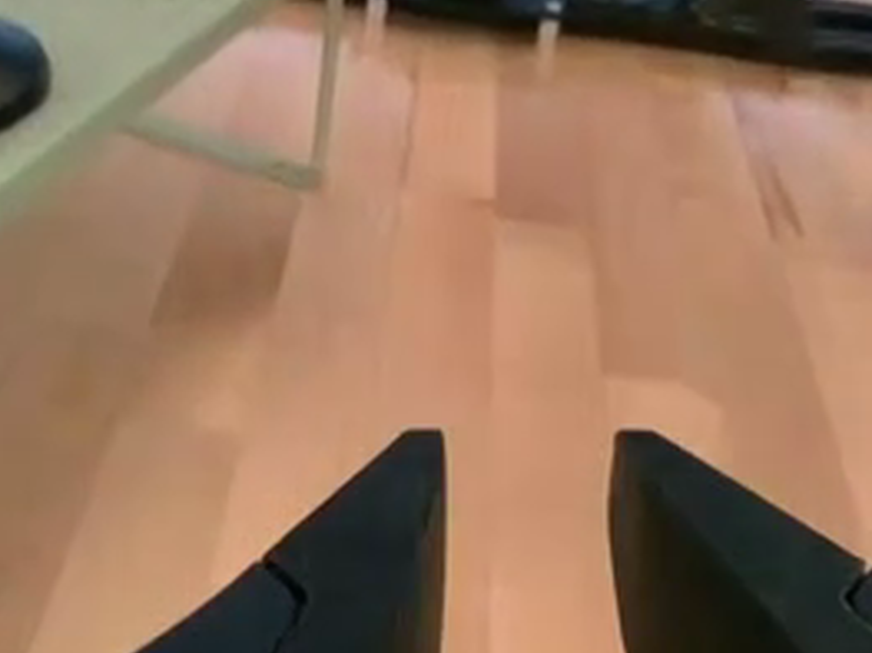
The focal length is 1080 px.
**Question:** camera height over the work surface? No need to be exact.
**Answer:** 0.31m

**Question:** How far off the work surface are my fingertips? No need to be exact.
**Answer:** 0.23m

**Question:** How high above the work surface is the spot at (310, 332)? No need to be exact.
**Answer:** 0.00m

